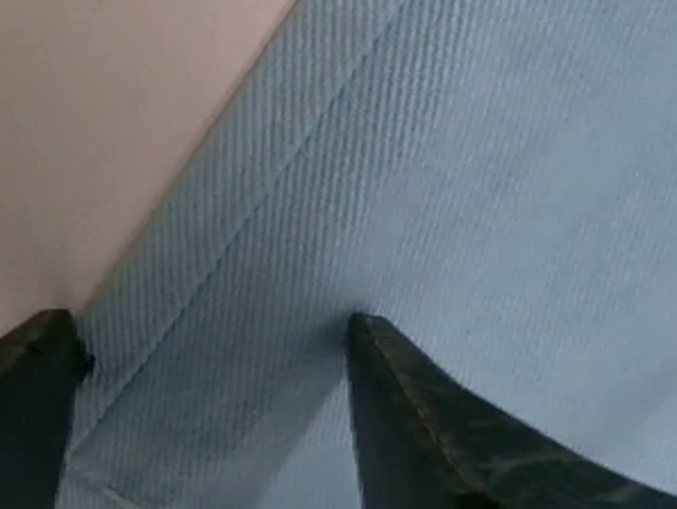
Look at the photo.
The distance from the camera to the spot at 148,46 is 13 centimetres.
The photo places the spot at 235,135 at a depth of 14 centimetres.
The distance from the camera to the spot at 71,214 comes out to 14 centimetres.
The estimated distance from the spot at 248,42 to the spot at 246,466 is 8 centimetres.
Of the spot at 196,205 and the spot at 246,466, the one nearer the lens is the spot at 196,205.
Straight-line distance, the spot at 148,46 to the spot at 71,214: 3 centimetres.
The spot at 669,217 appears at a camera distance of 16 centimetres.
